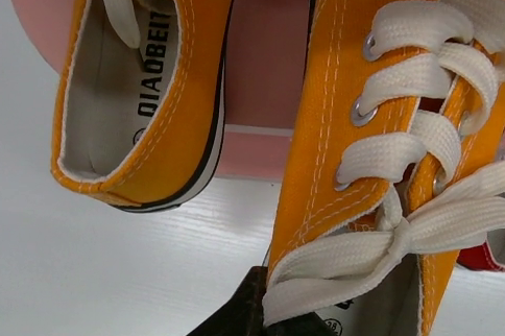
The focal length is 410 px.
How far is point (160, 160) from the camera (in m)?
0.148
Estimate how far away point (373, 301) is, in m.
0.132
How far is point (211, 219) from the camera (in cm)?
39.6
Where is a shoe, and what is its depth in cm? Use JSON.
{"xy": [152, 57], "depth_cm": 18.5}
